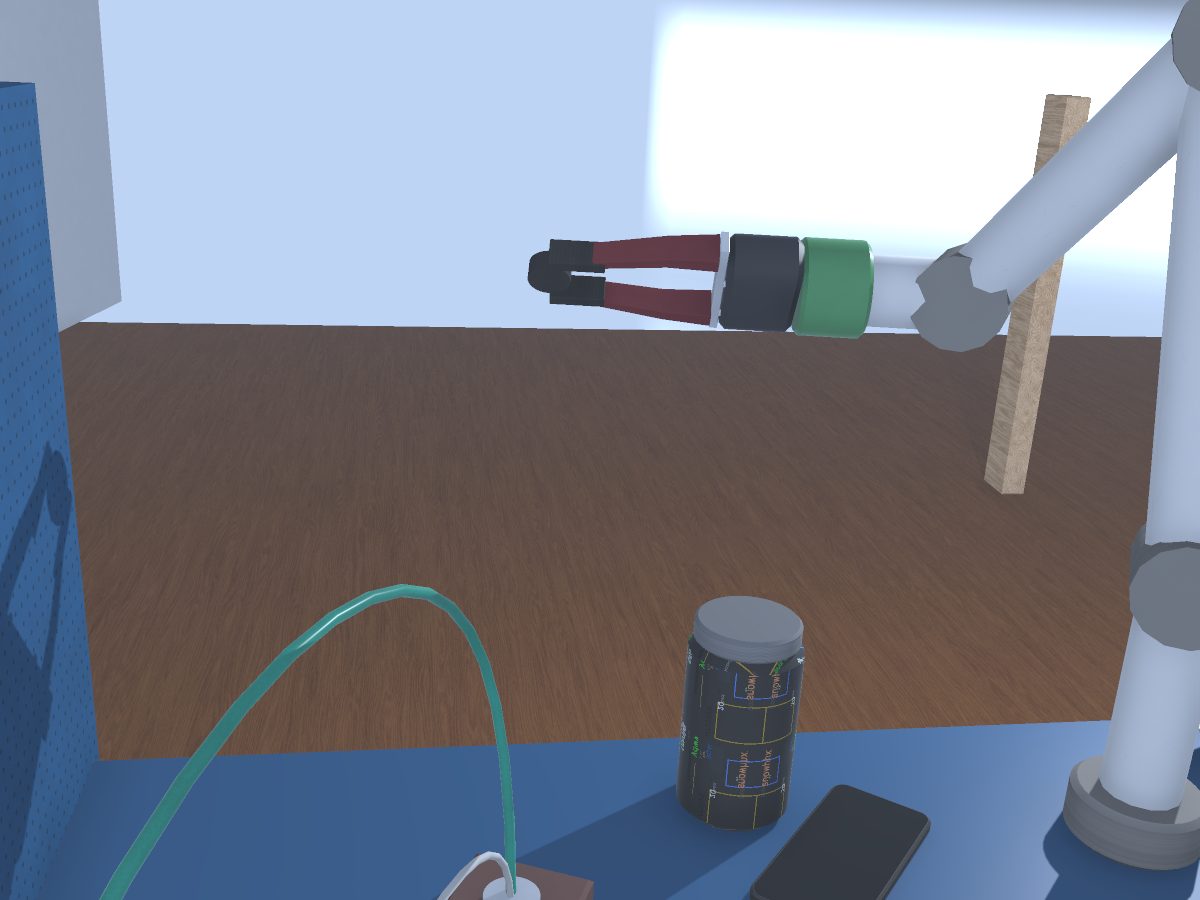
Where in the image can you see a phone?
[845, 850]

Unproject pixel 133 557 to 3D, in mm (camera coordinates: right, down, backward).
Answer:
(-1083, 250, -2833)

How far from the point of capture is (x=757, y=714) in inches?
29.64

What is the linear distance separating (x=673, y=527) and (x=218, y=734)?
9.425ft

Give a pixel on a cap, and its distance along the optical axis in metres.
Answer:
(546, 276), 0.853 metres

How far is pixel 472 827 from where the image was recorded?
777 millimetres

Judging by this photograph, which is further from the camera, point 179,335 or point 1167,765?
point 179,335

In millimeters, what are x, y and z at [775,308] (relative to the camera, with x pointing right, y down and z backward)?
(122, -99, -850)

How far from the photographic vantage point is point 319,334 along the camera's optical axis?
4929 mm

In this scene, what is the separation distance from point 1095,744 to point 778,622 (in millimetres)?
313

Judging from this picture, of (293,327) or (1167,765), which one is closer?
(1167,765)

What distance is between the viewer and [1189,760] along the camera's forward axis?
2.517 ft

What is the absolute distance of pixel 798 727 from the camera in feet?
7.456

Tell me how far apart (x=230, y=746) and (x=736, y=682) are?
62.92 inches

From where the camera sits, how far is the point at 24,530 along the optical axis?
675mm

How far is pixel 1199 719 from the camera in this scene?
0.759 m

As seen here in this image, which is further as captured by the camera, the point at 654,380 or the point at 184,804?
the point at 654,380

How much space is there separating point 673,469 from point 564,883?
307.1cm

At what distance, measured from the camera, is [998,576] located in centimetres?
297.7
